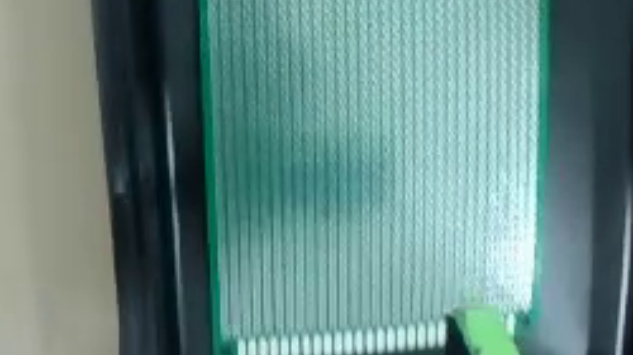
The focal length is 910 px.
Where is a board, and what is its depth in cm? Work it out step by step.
Pixel: (370, 92)
Endpoints: (201, 98), (546, 88)
Apparent size = √((546 − 201)² + (98 − 88)²) = 345 px
Actual size ≈ 8.0 cm
Depth = focal length × actual size ÷ apparent size = 910 × 8.0 ÷ 345 = 21.1 cm
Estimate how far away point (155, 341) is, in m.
0.176
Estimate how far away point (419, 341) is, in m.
0.208
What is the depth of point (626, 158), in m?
0.203
